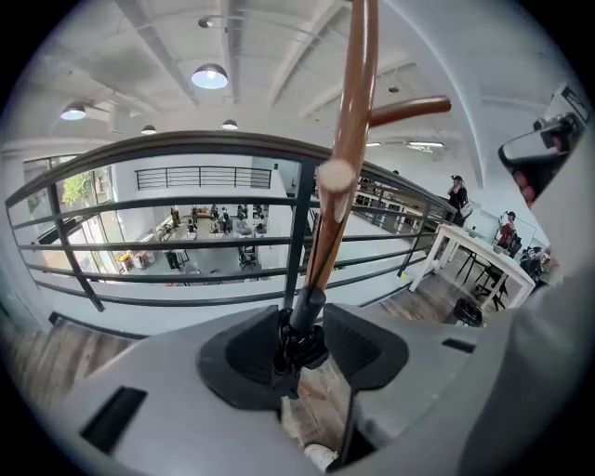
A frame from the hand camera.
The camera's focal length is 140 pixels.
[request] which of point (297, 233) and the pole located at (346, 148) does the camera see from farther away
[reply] point (297, 233)
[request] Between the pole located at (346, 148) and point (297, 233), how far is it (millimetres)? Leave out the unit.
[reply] 535
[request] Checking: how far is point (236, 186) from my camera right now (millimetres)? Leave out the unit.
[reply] 5588
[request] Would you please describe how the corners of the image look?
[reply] Dark, with a circular fisheye edge.
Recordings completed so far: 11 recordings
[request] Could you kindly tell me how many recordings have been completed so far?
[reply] 11 recordings
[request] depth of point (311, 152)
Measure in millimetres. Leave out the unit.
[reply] 482
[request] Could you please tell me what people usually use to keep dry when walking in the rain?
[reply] An umbrella or a raincoat.
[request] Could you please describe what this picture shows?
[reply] A fisheye view from a gripper shows a brown, branch-like pole in front of a dark railing, overlooking a bright, open workspace with people and tables.
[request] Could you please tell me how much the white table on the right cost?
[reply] The photo can't show its price.
